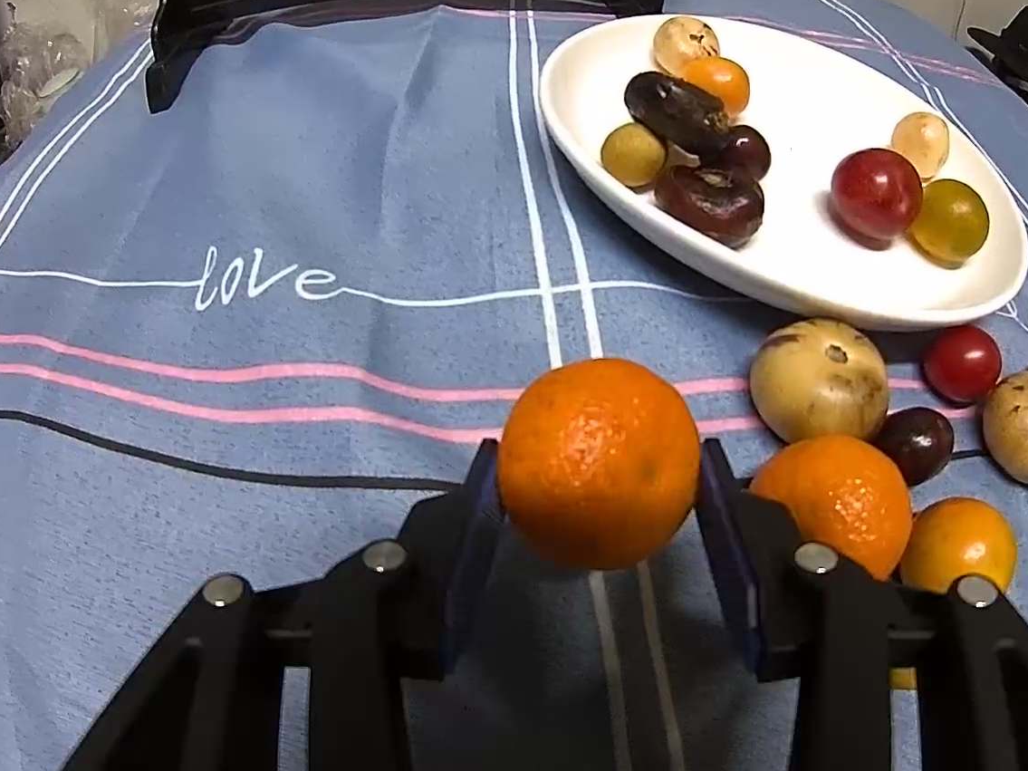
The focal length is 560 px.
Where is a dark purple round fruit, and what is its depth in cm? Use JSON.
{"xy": [715, 202], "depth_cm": 19.8}
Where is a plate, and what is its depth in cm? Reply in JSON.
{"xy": [821, 104], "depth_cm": 31.2}
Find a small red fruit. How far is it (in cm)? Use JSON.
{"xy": [962, 361], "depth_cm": 17.5}
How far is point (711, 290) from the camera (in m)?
0.201
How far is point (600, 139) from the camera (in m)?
0.244
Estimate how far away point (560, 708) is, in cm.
11.1
